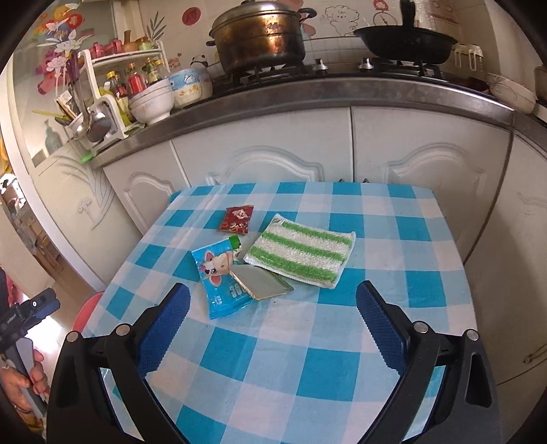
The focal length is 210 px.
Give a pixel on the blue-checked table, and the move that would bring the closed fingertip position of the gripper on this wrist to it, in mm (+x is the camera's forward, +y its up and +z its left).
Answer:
(308, 359), offset (56, -102, -33)

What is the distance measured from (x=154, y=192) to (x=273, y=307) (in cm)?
55.3

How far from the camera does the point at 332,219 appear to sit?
33.8 cm

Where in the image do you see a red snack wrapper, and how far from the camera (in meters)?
(237, 220), 0.356 meters

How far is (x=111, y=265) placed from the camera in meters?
0.696

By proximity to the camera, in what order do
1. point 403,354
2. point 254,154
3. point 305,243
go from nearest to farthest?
point 403,354 < point 305,243 < point 254,154

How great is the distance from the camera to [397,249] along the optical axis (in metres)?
0.265

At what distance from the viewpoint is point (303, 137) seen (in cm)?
38.3

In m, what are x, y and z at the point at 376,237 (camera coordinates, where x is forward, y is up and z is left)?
(0.290, -0.018, -0.152)

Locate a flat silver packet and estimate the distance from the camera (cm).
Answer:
(262, 282), 24.2 cm

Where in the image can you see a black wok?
(407, 43)

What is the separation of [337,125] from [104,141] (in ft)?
2.239

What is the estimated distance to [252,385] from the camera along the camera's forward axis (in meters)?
0.171

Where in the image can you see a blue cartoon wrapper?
(221, 277)

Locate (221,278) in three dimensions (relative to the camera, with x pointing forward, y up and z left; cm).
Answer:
(26.8, -7.0, 7.1)

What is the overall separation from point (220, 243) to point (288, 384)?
21.5cm

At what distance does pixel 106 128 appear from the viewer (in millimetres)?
438

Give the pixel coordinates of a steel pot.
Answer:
[260, 34]

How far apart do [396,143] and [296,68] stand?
37.1cm

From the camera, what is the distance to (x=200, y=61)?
70.8 cm

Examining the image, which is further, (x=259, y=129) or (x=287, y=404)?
(x=259, y=129)

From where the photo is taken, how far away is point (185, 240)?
36.7 centimetres

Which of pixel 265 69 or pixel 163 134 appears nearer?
pixel 163 134
